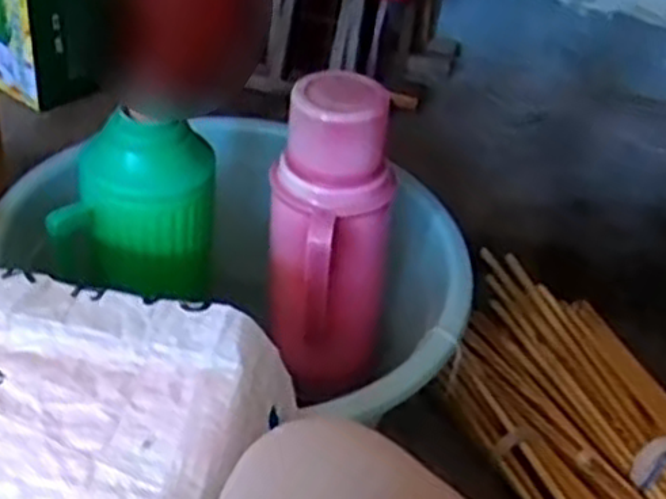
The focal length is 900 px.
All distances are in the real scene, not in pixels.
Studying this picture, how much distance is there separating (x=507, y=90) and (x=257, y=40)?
0.407m

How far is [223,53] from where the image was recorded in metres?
1.374

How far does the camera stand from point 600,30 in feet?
4.578

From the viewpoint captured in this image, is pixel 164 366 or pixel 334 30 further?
pixel 334 30

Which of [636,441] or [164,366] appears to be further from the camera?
[636,441]

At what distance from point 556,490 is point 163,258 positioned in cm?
42.9

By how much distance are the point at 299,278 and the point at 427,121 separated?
620 mm

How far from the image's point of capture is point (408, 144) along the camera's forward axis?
1.257m

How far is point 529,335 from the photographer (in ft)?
3.238

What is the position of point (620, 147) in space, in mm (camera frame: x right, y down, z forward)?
(430, -153, 1352)

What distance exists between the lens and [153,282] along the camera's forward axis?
838mm

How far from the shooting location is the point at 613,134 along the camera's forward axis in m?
1.357

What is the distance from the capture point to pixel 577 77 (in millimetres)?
1445

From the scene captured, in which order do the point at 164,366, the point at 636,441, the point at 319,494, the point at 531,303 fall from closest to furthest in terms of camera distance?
the point at 319,494 → the point at 164,366 → the point at 636,441 → the point at 531,303

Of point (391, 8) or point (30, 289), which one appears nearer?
point (30, 289)

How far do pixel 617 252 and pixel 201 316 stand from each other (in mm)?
711

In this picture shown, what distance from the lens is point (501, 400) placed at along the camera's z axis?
0.941m

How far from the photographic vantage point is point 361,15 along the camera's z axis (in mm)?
1361

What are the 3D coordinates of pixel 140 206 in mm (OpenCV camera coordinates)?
(-170, -38, 793)

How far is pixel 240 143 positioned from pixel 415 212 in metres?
0.219

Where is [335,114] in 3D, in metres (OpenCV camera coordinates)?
(0.002, -0.115, 0.764)

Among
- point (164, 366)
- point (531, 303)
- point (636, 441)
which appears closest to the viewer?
point (164, 366)

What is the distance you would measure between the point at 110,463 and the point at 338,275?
1.098ft
